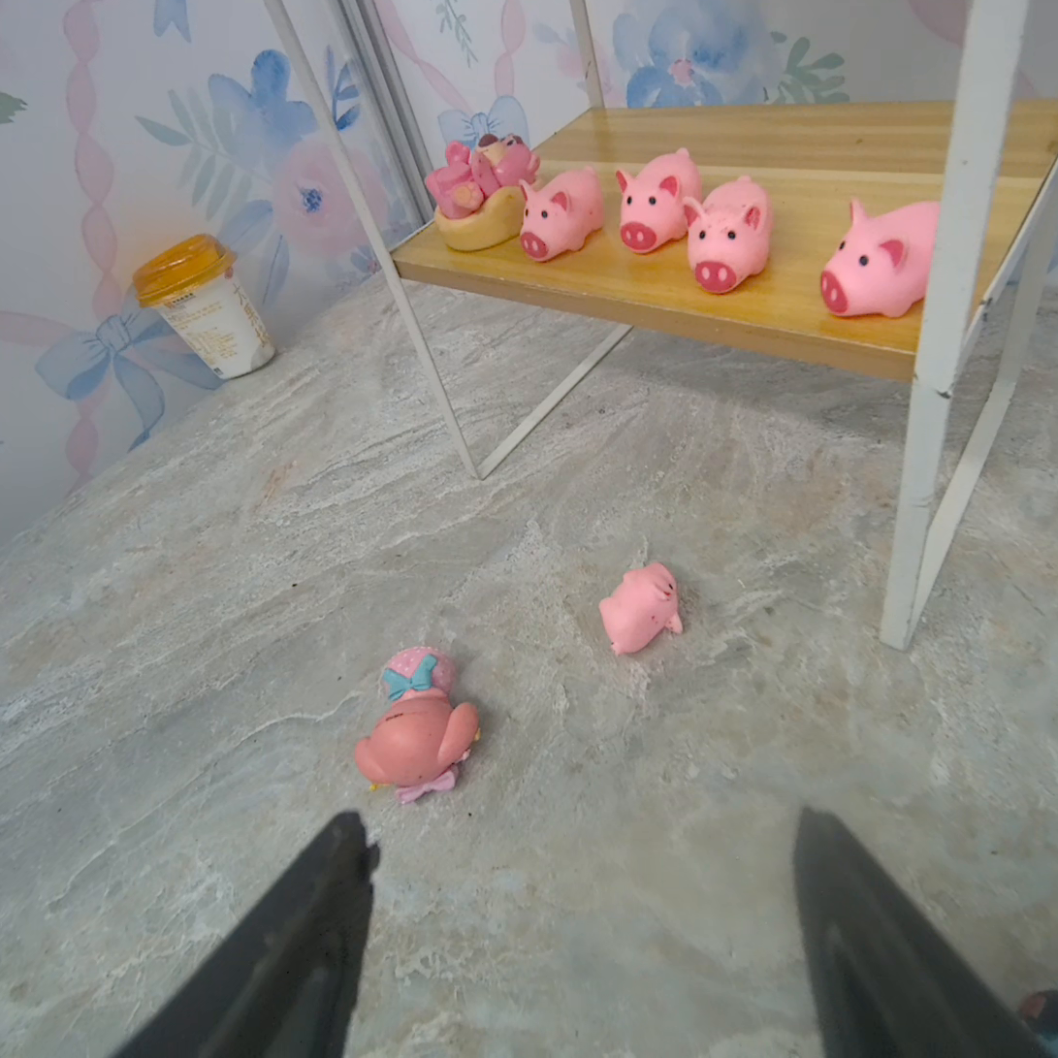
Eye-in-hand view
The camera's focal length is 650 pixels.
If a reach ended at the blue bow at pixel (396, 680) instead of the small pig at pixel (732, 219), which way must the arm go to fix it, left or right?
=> right
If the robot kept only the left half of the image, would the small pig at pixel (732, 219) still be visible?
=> no
